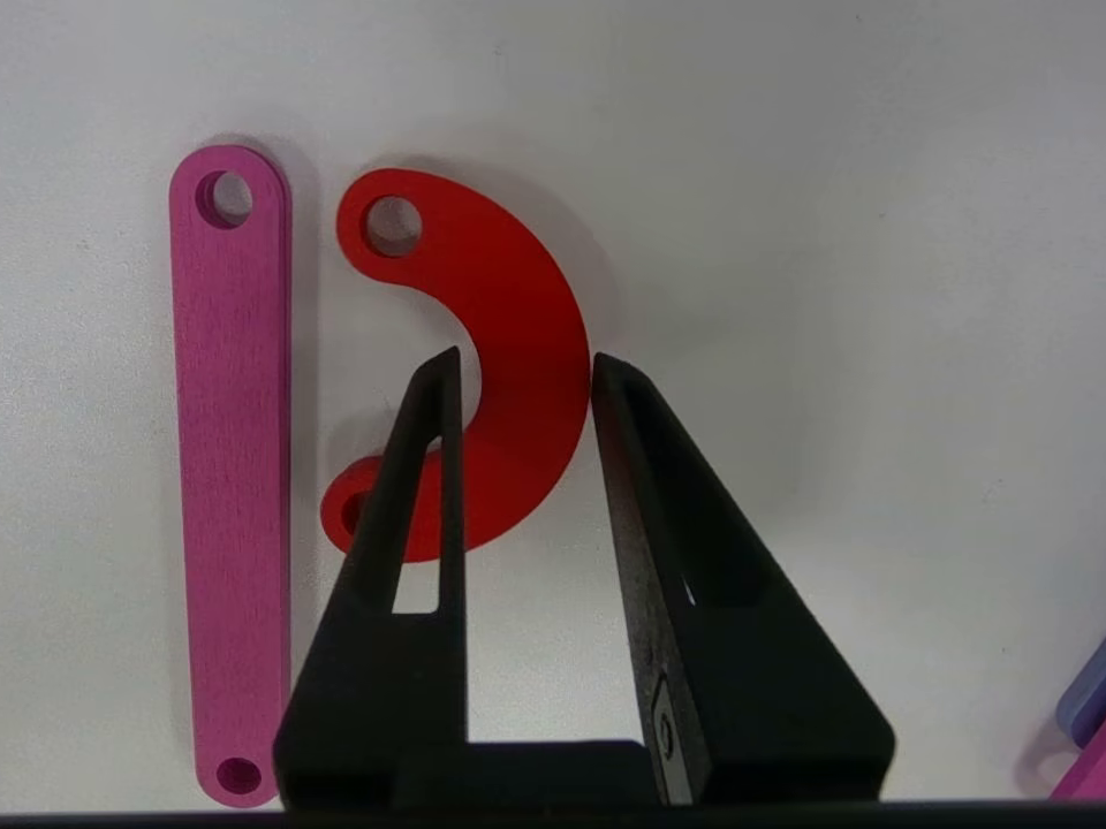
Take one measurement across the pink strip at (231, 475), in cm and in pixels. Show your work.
Physical span ≈ 2.0 cm
Edges: (180, 475), (290, 475)
Span in pixels = 290 − 180 = 110 px
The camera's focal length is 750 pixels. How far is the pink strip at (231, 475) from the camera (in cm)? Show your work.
Distance from the camera = focal length × physical span / span in pixels = 750 × 2.0 / 110 = 13.6 cm
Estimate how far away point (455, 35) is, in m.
0.12
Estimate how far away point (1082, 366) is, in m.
0.13
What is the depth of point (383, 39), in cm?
11.9
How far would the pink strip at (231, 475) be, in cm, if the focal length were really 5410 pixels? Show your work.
Distance from the camera = focal length × physical span / span in pixels = 5410 × 2.0 / 110 = 98.4 cm
